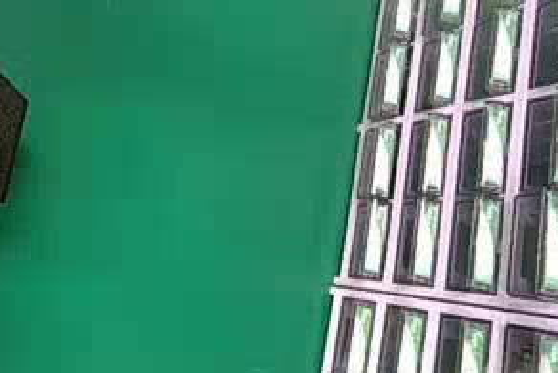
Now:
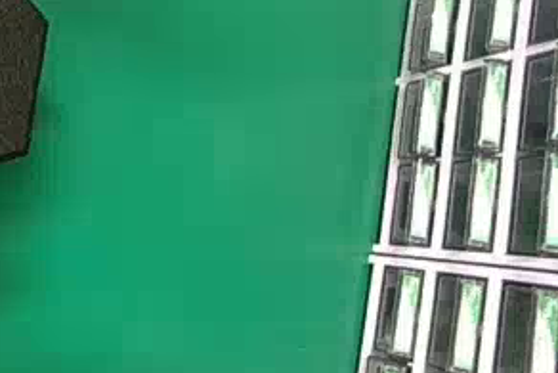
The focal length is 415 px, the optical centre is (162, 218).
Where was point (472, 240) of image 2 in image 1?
[416, 275]
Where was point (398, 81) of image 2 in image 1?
[360, 128]
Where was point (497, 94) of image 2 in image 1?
[439, 144]
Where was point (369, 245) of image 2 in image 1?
[331, 278]
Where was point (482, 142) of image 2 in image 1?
[426, 186]
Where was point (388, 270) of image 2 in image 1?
[346, 301]
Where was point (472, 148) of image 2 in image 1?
[418, 191]
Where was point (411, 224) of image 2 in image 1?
[366, 260]
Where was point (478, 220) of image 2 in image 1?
[420, 258]
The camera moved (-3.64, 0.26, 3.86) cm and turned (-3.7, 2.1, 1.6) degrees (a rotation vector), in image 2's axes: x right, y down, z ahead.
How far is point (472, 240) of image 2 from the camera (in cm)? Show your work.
Match in image 1: (416, 275)
Lens distortion: small
Without the rotation = (416, 275) rotated by (3.7, -2.1, -1.6) degrees = (395, 240)
Shift in x = 395 - 472 = -77 px
Pixels from centre = 395 - 162 = 233 px
Depth = (focal length * move right - pixels from centre * move ahead) / shift = (415 * (-3.64) - 233 * 3.86) / (-77) = (-1510.6 - 899.38) / (-77) = -2409.98 / (-77) = 31.3 cm
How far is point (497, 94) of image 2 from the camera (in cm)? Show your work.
Match in image 1: (439, 144)
Lens distortion: too large to triangulate
Depth by eye ~ 31.3 cm
